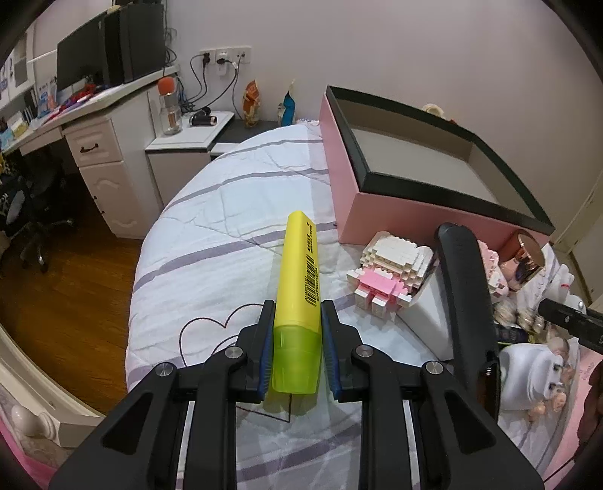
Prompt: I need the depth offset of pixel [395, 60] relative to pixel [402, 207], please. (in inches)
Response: 23.4 inches

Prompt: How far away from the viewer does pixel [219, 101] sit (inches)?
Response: 37.4 inches

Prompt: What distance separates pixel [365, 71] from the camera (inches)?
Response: 31.6 inches

